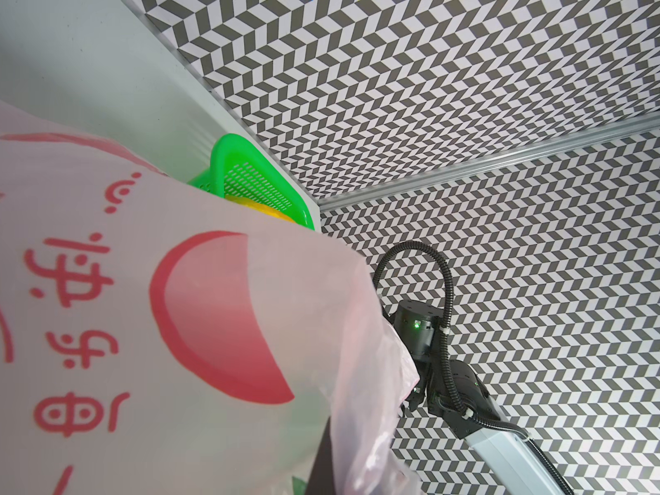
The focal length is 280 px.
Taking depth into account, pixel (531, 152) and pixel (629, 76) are 21.3 cm apart.
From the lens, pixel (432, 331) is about 34.4 cm away.
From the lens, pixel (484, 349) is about 70.9 cm away.
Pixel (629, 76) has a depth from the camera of 56.9 cm.
